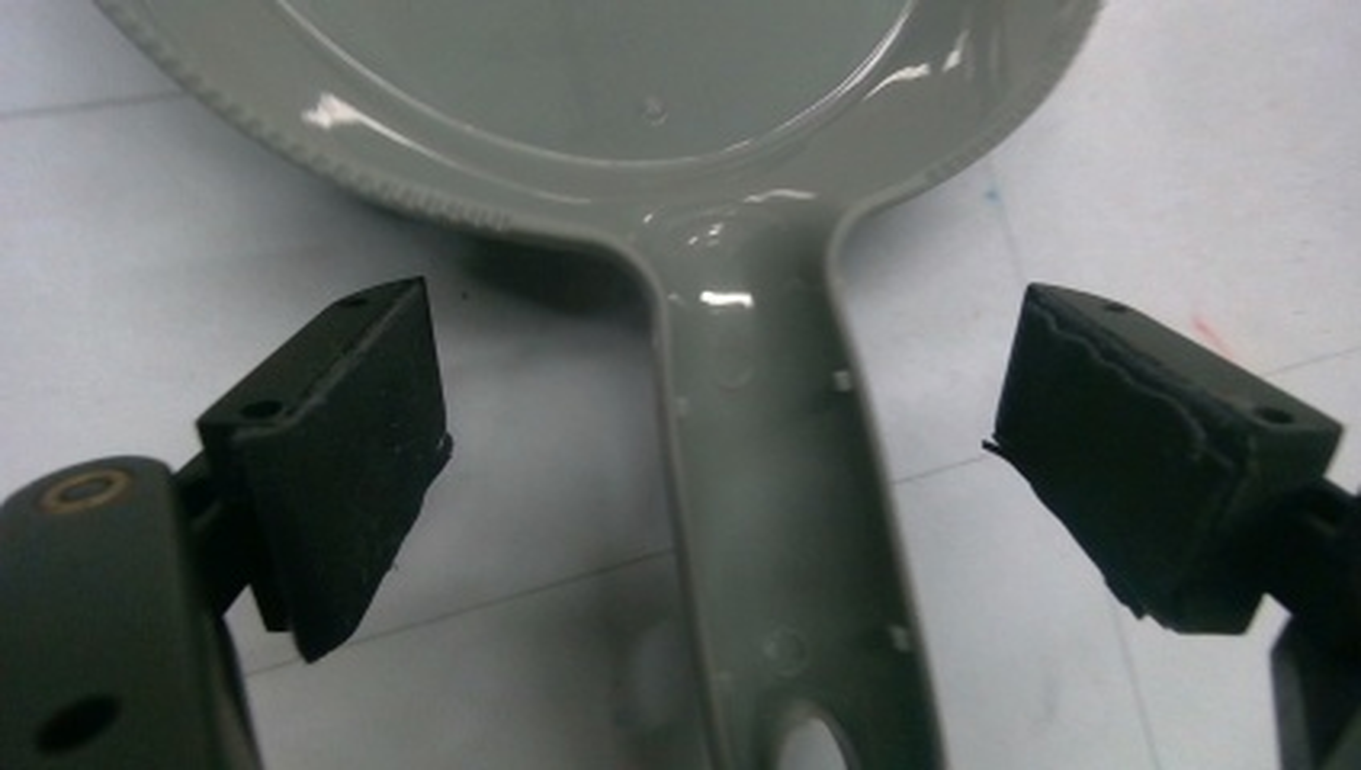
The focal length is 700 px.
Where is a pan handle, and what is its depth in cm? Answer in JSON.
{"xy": [788, 537], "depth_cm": 8.0}
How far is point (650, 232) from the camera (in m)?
0.098
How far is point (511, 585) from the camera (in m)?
0.114
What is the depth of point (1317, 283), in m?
0.149
